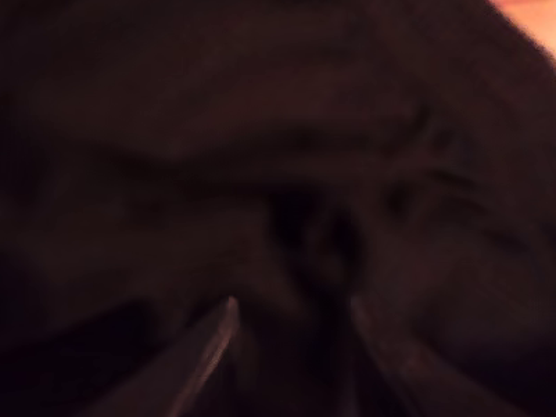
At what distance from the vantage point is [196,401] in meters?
0.098

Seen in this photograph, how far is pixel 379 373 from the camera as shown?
0.345ft

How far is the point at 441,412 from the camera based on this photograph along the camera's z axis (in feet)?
0.280

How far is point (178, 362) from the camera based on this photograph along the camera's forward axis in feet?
0.333

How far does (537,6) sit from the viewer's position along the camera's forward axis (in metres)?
0.238

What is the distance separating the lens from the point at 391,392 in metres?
0.099
